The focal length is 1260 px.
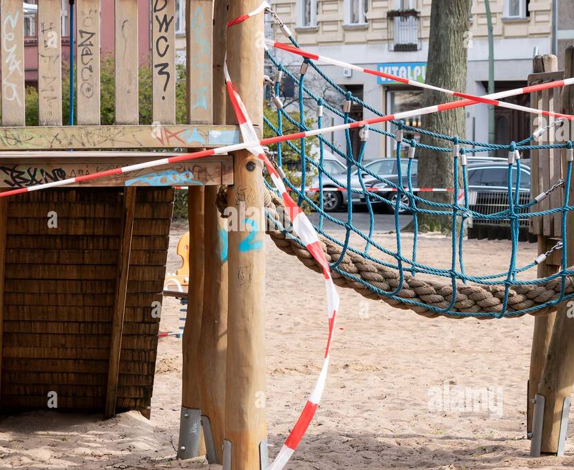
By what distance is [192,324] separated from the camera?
7.02 metres

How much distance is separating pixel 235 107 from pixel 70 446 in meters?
2.47

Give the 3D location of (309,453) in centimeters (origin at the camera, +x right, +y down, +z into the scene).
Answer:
(13, 122, 702)

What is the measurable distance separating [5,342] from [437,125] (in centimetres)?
1410

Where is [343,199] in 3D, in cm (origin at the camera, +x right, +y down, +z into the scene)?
(125, -79, 2787)

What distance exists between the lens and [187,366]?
275 inches

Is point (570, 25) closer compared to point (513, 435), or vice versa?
point (513, 435)

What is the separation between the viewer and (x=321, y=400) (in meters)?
8.59

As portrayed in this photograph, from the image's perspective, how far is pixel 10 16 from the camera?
5619 mm

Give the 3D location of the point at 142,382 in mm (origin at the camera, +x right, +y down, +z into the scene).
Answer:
(-873, 895, 7620)

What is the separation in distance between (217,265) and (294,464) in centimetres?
117

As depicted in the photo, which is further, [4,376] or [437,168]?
[437,168]

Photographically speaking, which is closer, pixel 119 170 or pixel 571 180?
pixel 119 170

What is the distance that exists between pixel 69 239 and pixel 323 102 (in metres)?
1.63

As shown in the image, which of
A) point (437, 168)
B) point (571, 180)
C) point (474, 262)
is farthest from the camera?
point (437, 168)

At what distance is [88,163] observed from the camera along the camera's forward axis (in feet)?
18.8

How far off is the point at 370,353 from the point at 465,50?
11.2 m

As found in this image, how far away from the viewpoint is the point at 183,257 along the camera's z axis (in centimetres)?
1184

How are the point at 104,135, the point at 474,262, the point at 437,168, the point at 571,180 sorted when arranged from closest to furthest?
the point at 104,135, the point at 571,180, the point at 474,262, the point at 437,168

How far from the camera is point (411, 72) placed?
35555mm

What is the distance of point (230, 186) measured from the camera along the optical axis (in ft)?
19.0

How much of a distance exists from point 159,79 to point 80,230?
1.69 m

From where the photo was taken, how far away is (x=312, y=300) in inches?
534
